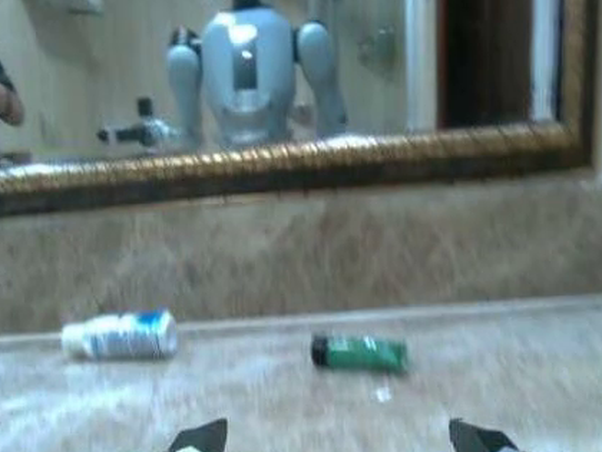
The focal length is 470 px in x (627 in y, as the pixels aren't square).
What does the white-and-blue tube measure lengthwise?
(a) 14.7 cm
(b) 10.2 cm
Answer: a
